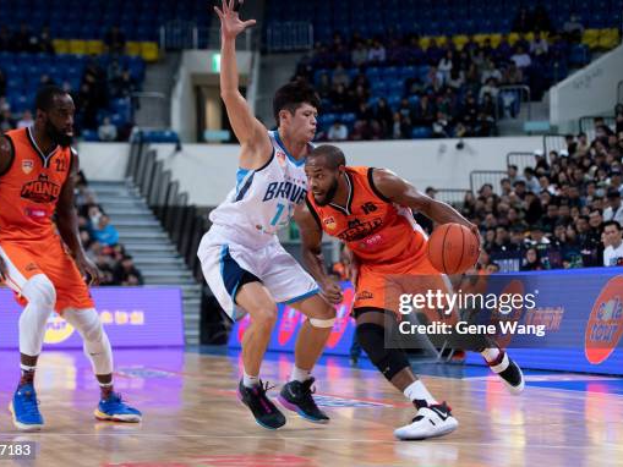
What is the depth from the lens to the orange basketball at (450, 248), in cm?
636.7
